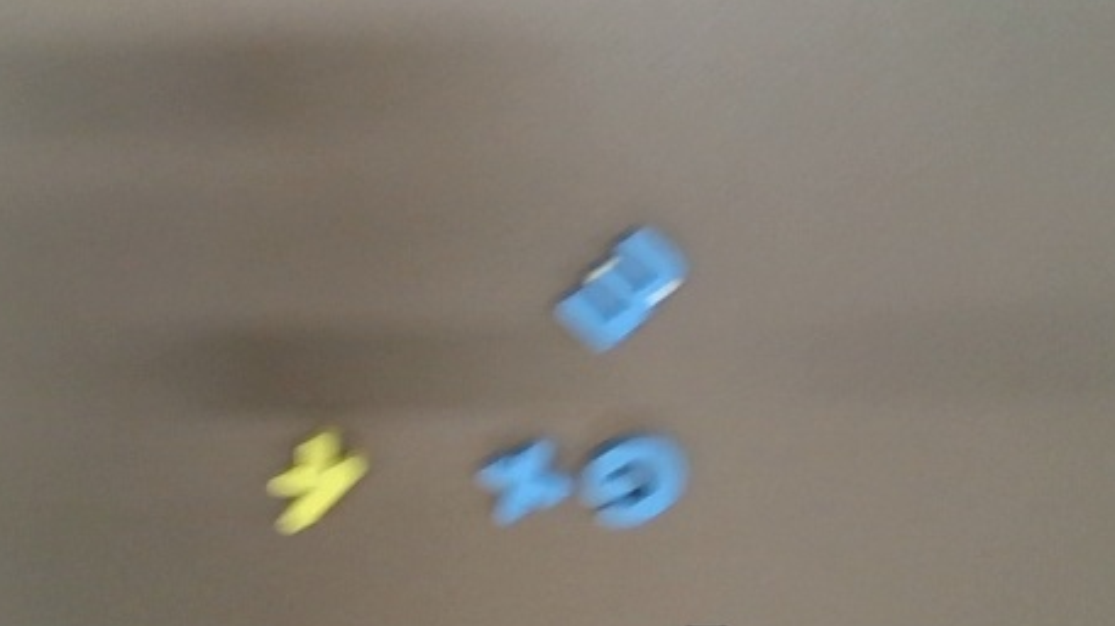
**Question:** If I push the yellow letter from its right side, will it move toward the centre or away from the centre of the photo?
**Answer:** away from the centre

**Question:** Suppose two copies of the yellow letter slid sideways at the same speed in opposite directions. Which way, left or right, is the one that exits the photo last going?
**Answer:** right

